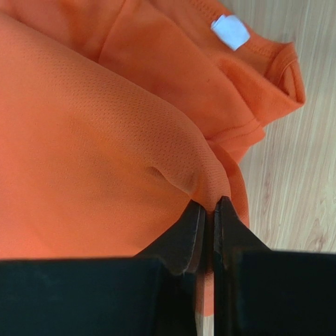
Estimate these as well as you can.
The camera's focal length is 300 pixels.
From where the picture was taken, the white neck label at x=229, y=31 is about 0.214 metres away.
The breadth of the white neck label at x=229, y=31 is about 0.026 metres.
